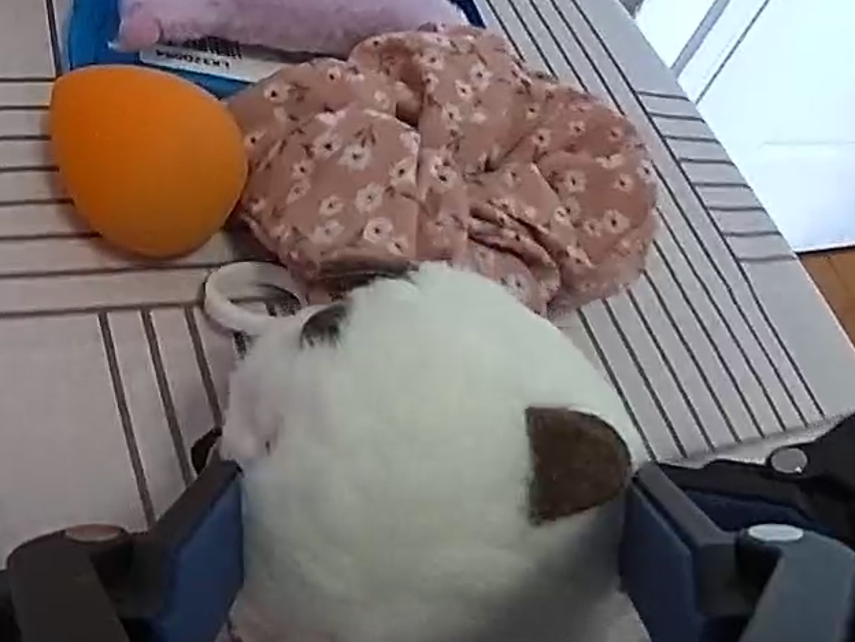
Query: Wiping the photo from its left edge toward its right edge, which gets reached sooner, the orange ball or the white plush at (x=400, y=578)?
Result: the orange ball
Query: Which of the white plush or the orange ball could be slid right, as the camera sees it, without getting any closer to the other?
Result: the white plush
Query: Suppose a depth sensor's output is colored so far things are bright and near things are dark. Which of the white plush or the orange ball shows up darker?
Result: the white plush
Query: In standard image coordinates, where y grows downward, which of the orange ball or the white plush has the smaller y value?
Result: the orange ball
